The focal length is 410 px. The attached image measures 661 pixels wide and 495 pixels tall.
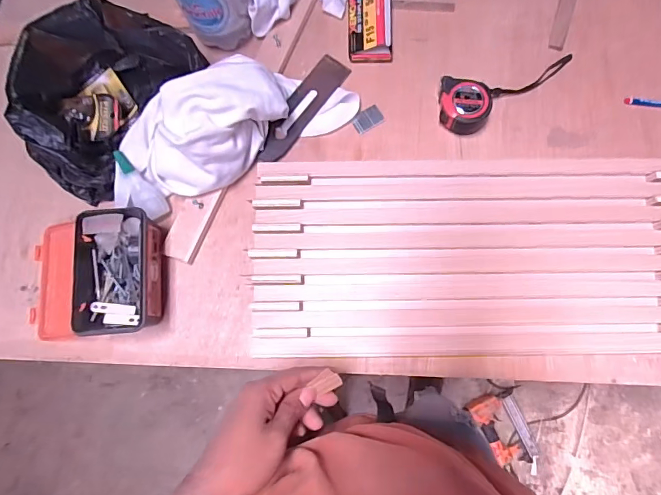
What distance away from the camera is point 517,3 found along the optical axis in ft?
1.936

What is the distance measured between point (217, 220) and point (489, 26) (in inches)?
18.94

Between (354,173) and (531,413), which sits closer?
(354,173)

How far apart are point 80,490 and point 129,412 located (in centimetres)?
27.6

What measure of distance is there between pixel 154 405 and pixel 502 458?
3.620 feet

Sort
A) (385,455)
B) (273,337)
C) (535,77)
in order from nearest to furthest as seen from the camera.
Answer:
(385,455) → (273,337) → (535,77)

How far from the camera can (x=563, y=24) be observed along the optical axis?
570mm

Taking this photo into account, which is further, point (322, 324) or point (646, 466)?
point (646, 466)

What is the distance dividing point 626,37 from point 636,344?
0.440 m

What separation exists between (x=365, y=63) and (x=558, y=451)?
1.299 metres

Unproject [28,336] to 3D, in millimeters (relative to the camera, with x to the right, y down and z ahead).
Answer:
(-377, 112, 559)

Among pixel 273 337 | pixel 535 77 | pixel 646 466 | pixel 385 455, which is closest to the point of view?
pixel 385 455

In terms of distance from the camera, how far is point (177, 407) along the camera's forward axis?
4.531 feet

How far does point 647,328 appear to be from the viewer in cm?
47.7

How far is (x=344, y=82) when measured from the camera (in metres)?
0.585

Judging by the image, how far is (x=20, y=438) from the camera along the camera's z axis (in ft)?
4.675

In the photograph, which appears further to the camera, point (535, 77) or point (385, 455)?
point (535, 77)

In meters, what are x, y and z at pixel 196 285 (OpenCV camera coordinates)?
(-0.169, 0.048, 0.545)

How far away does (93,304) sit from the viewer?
0.509 meters

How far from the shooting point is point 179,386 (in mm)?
1375

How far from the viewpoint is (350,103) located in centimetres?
57.1

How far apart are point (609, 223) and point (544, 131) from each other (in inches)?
5.99

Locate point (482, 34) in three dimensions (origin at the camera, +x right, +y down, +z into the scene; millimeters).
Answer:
(223, -313, 584)
